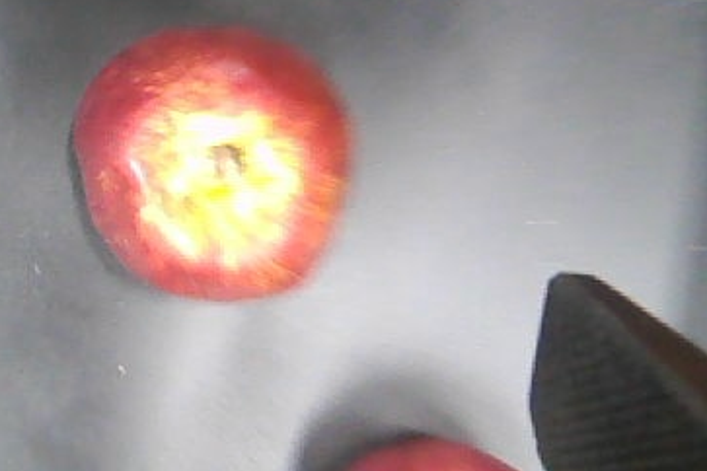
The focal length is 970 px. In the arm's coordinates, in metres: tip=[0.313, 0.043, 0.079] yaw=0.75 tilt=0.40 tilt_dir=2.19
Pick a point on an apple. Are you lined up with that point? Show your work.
Apple: at (213, 162)
Going straight down, the gripper lands at: (213, 240)
Offset right in the picture ≈ 0.000 m
Offset up in the picture ≈ 0.018 m
Picture right, in the arm's axes = (cos(yaw), sin(yaw)) = (cos(0.75), sin(0.75)) = (0.732, 0.682)
Picture up, in the arm's axes = (-sin(yaw), cos(yaw)) = (-0.682, 0.732)
Move = offset right × picture right + offset up × picture up = 0.000 × (0.732, 0.682) + 0.018 × (-0.682, 0.732) = (-0.012, 0.013) m
New position = tip + move = (0.313, 0.043) + (-0.012, 0.013) = (0.301, 0.056) m
Length of the move = √((-0.012)² + 0.013²) = 0.018 m
Lined up (within 0.02 m)? 0.018 < 0.02, so yes
